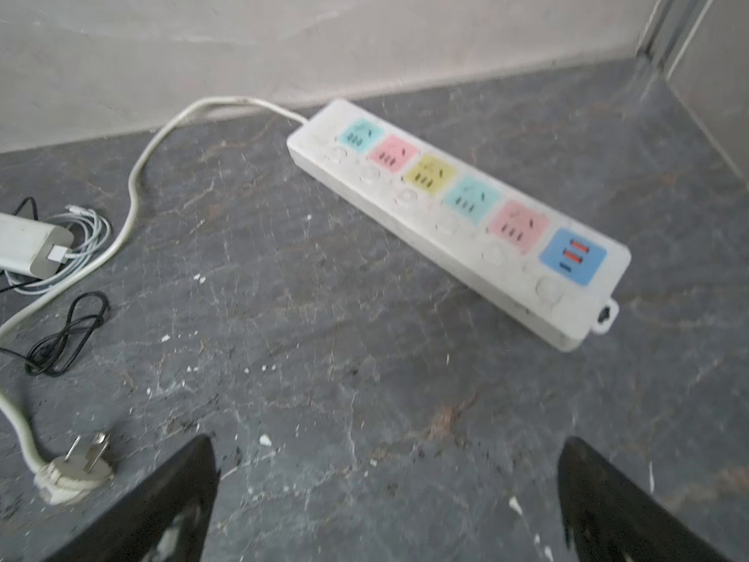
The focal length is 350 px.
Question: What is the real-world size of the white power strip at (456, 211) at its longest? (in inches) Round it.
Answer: About 12 in

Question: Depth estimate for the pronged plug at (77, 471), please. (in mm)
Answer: About 225 mm

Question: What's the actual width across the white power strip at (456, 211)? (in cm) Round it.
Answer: About 8 cm

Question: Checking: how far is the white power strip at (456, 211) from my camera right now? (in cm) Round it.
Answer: About 28 cm

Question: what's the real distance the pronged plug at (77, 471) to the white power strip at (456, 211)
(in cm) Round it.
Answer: About 31 cm

